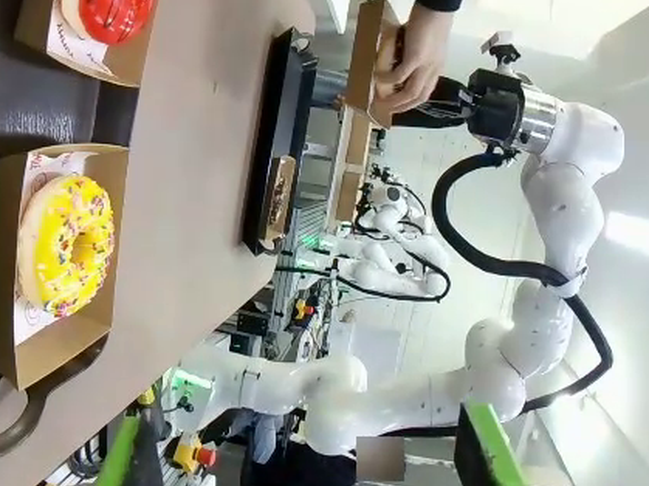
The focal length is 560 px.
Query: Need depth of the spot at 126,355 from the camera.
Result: The spot at 126,355 sits about 20.9 inches away.
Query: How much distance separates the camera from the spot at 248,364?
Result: That's 43.6 inches.
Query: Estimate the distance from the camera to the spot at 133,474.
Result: Looks like 4.3 inches.
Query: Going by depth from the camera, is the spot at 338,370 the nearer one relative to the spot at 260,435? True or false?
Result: True
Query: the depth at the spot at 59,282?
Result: 12.8 inches from the camera.
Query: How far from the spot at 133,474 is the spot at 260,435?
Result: 119.2 inches
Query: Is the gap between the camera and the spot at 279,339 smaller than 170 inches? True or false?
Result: True
